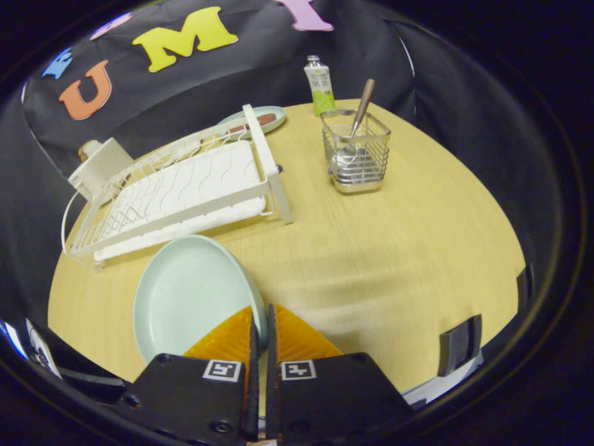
Question: Distance of the pale green plate near x=187, y=297 relative to the small bottle near x=319, y=85? Use centimetres. Number only.
Answer: 53.8

Question: the round wooden table near x=388, y=248 or the white dish rack near x=185, y=189 nearer to camera
Answer: round wooden table

Question: From this vantage point, how far off is the surface at x=161, y=129? Use centimetres. Number only.
Answer: 56.6

Question: Find the distance between the pale green plate near x=187, y=297 and the camera. Use centimetres. Number only.
Answer: 17.2

